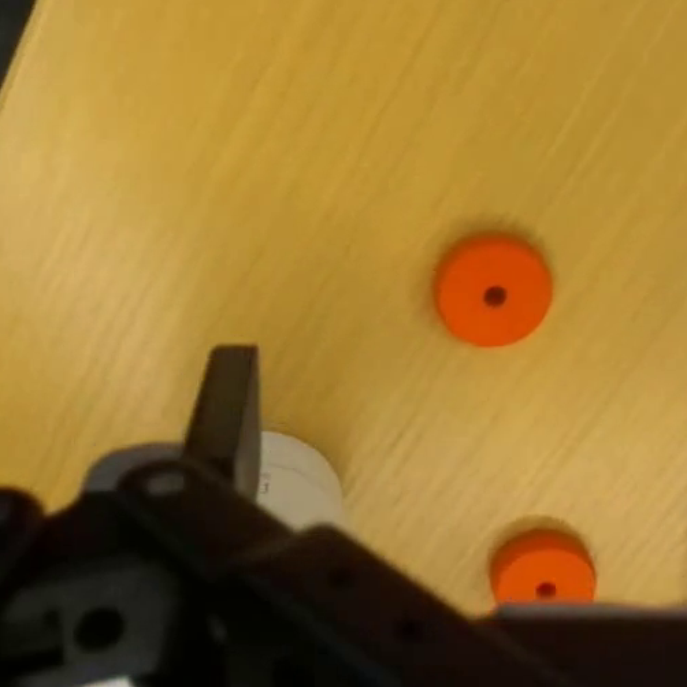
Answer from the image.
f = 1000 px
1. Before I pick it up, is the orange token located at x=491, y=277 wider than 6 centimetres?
nope
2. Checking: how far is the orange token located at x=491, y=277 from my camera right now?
31.3 centimetres
